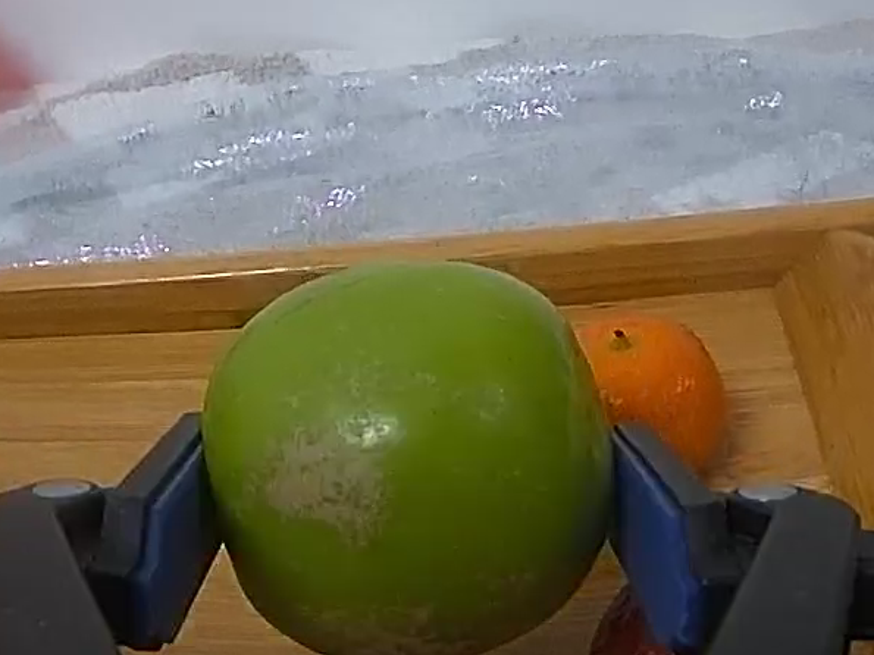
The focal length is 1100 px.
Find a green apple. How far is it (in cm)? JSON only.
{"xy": [401, 426], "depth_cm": 11.4}
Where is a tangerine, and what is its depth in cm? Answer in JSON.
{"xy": [654, 373], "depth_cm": 19.5}
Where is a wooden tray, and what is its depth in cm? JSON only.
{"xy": [858, 366], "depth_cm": 20.8}
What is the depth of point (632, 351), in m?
0.198
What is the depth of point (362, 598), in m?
0.113
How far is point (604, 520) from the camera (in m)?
0.123
